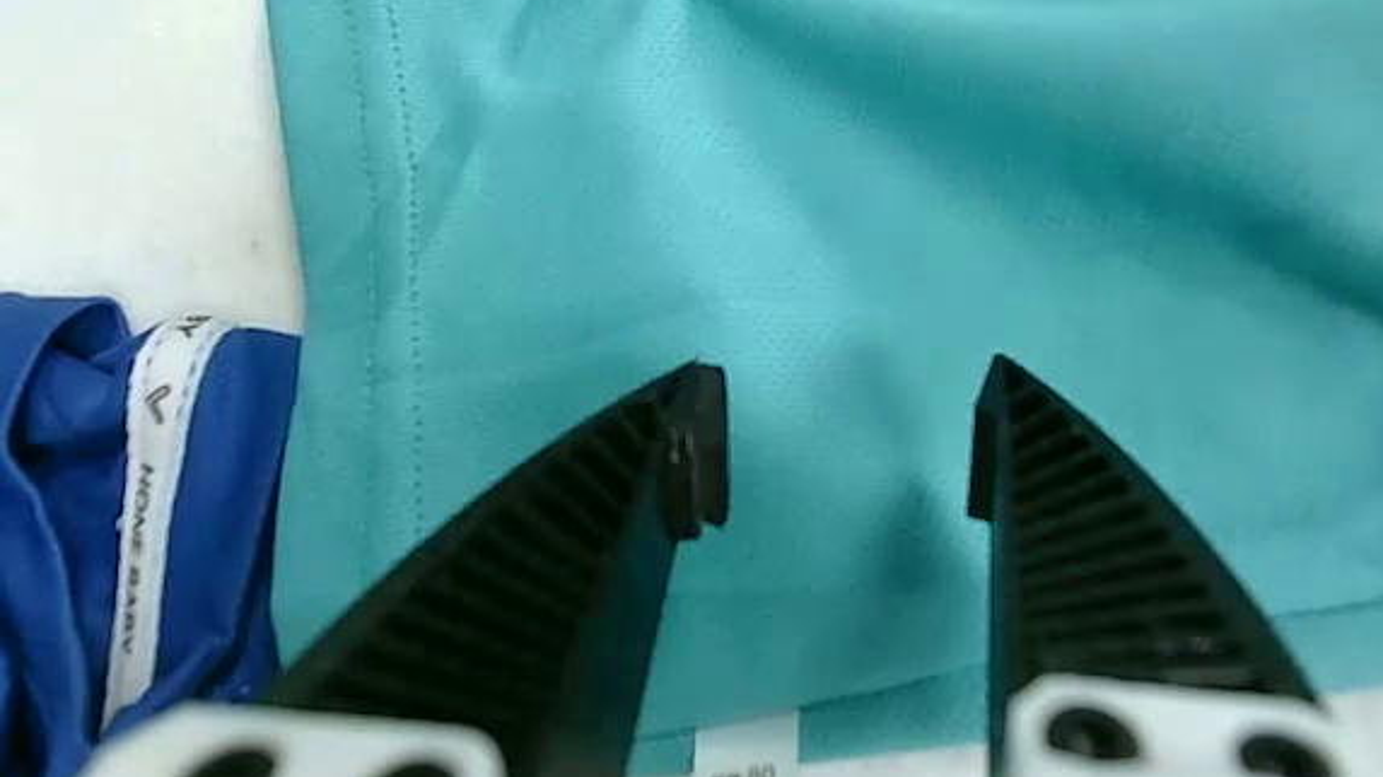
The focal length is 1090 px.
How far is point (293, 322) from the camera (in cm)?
18.4
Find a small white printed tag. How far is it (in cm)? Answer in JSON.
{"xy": [737, 768], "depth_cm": 14.6}
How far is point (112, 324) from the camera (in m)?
0.187
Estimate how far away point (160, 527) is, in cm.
16.5
